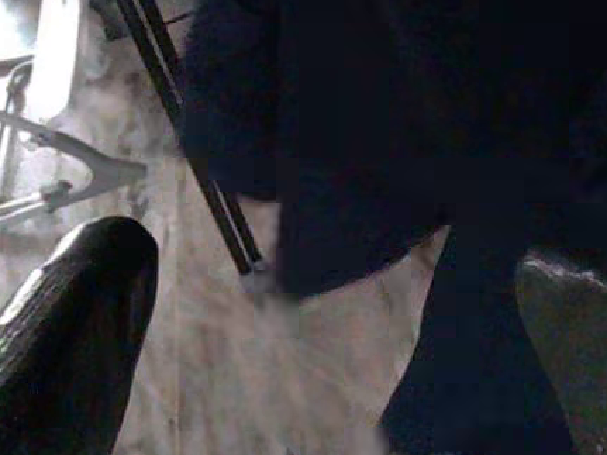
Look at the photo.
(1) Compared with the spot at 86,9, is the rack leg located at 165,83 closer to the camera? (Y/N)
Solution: Y
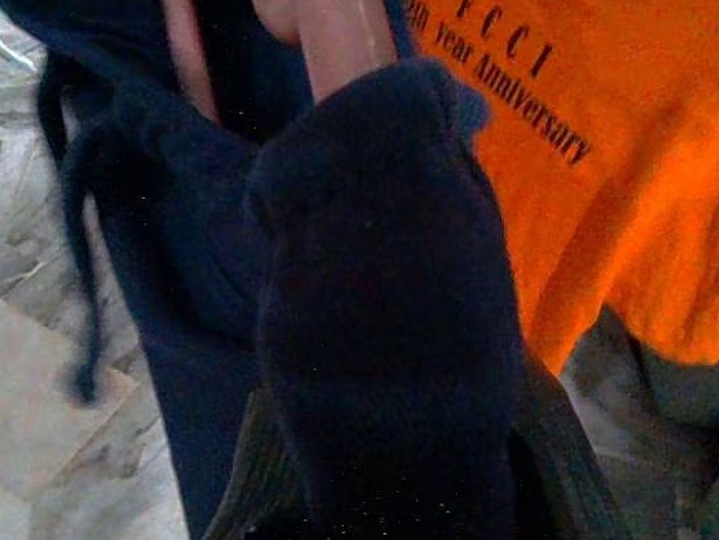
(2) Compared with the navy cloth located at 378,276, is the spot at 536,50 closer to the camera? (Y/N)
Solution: N
